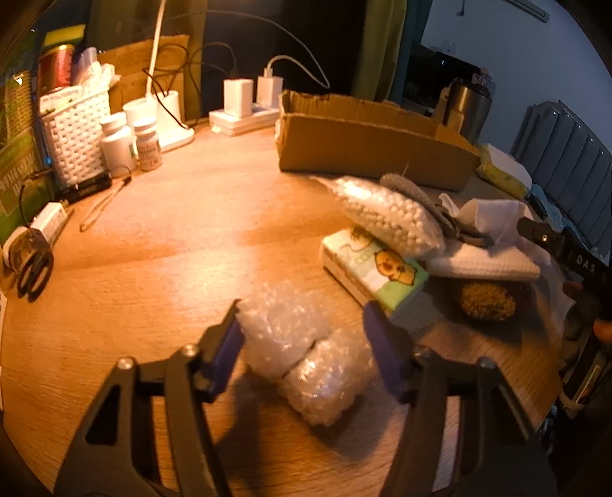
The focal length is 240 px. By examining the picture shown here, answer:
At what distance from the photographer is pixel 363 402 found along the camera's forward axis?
0.10 meters

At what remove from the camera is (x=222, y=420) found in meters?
0.09

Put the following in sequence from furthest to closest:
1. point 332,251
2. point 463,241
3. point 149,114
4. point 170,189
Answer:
point 149,114, point 170,189, point 463,241, point 332,251

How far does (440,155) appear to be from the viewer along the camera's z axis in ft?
0.74

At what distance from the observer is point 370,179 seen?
0.26 meters

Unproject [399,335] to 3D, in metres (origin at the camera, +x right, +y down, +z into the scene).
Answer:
(0.038, 0.035, 0.083)

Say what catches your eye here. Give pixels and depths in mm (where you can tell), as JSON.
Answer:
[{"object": "brown fuzzy ball", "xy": [486, 302], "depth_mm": 124}, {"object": "folded white cloth", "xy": [486, 264], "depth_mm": 134}, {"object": "green tissue pack", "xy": [377, 273], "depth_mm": 132}, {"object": "power strip", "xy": [240, 123], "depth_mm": 302}, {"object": "white basket", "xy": [77, 130]}]

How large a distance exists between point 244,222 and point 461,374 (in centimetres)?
17.5

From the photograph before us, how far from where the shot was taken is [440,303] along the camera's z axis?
0.499 feet

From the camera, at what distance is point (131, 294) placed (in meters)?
0.12

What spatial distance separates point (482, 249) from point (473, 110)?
12.77 inches

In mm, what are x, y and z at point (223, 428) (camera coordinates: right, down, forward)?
(-40, 90, 85)

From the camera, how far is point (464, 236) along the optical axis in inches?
6.48

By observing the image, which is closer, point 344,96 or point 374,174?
point 374,174

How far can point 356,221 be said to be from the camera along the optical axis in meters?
0.15

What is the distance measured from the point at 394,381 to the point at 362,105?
1.132 ft

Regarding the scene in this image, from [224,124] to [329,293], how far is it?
296 millimetres

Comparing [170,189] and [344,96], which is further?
[344,96]
